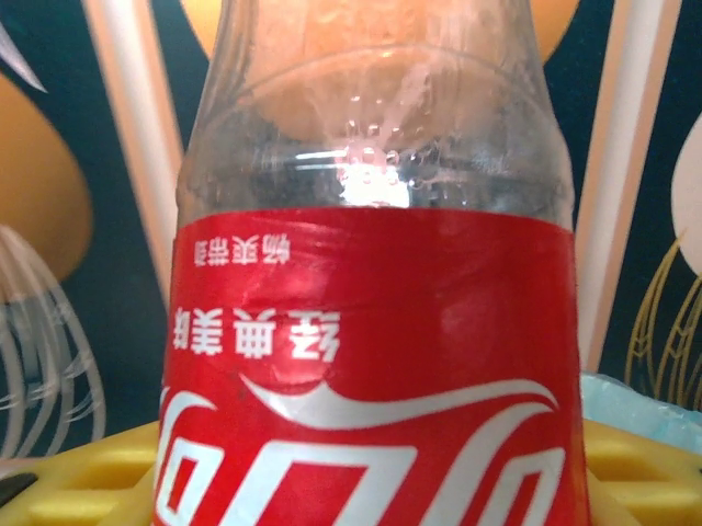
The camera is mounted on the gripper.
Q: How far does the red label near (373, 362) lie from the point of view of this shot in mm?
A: 52
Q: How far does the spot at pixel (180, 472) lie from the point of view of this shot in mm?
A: 56
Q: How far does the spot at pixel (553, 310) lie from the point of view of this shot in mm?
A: 62
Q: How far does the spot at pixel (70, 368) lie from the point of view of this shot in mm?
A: 417
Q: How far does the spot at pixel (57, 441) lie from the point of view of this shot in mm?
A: 458
